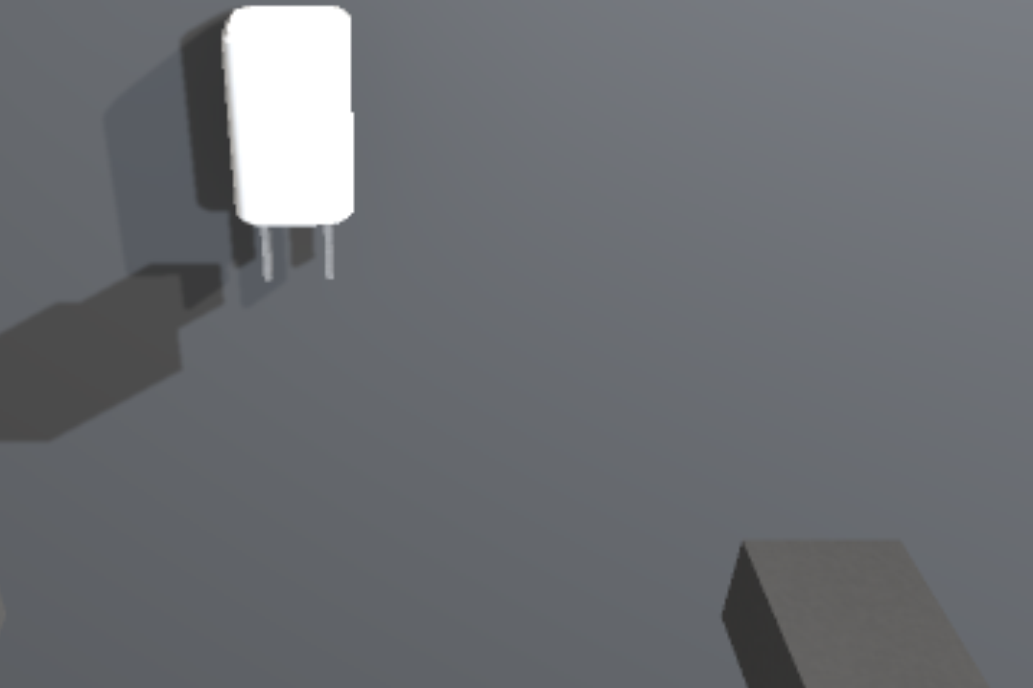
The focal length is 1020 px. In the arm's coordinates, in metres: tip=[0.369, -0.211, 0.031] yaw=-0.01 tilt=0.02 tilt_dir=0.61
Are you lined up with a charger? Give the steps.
Charger: pixel (289, 119)
Where the gripper would land: (356, 82)
Gap right in the image ≈ -0.012 m
Gap up in the image ≈ 0.001 m
Image right, in the arm's axes = (cos(yaw), sin(yaw)) = (cos(-0.01), sin(-0.01)) = (1.000, -0.010)
Image up, in the arm's axes = (-sin(yaw), cos(yaw)) = (0.010, 1.000)
Move = gap right × image right + gap up × image up = -0.012 × (1.000, -0.010) + 0.001 × (0.010, 1.000) = (-0.012, 0.001) m
Target = tip + move = (0.369, -0.211) + (-0.012, 0.001) = (0.357, -0.210) m
Length of the move = √((-0.012)² + 0.001²) = 0.012 m
Lined up (within 0.02 m)? 0.012 < 0.02, so yes
